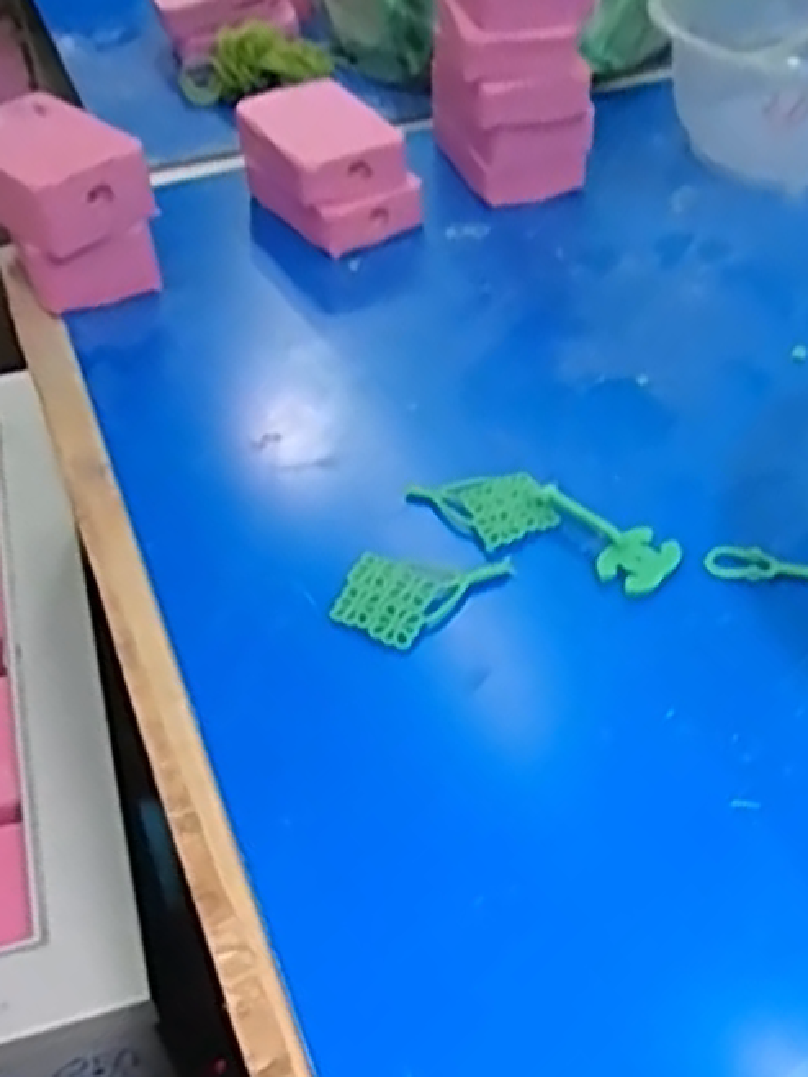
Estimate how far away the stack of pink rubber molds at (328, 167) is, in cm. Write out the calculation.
Edge pixels: (298, 84), (357, 250)
True span ≈ 7.2 cm
Apparent span = √((357 - 298)² + (250 - 84)²) = 176 px
Focal length ≈ 1190 px
Depth = focal length · true span / apparent span = 1190 · 7.2 / 176 = 48.7 cm
